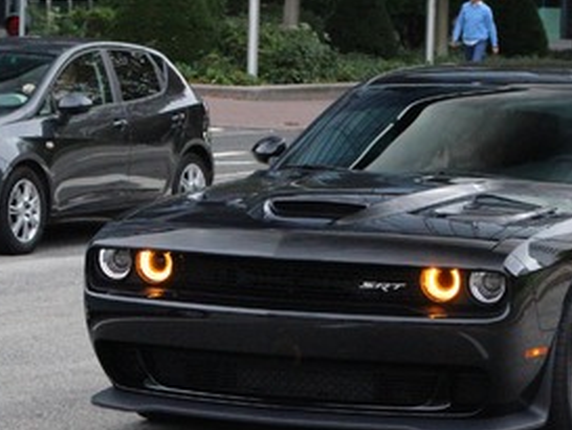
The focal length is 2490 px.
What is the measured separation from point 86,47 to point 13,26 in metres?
15.8

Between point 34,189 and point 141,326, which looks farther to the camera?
point 34,189

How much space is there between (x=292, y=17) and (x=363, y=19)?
4.82 meters

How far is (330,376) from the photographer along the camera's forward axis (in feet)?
29.0

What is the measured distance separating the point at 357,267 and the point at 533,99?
1818 mm

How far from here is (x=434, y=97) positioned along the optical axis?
1035 centimetres

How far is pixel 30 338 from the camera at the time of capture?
41.8ft

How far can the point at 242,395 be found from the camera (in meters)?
9.02

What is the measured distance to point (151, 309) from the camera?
907cm

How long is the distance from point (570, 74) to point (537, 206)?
1348mm

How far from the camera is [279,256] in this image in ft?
28.9

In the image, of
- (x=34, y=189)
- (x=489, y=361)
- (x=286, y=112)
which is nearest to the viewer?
(x=489, y=361)

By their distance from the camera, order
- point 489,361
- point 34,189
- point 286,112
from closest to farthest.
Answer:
point 489,361
point 34,189
point 286,112

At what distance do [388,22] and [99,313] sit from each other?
3905cm

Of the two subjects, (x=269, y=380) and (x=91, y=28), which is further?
(x=91, y=28)

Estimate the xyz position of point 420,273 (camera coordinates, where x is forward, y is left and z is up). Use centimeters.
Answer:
(864, -47, -20)

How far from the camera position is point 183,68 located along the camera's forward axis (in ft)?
130

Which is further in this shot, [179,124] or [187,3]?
[187,3]

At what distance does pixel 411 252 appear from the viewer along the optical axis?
342 inches

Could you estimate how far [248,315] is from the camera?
349 inches

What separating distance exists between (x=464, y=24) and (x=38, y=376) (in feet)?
90.9

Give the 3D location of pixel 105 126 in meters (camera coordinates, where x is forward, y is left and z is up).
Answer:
(17.94, 1.29, 0.63)

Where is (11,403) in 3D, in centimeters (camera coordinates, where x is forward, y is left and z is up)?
(1046, 115, -79)
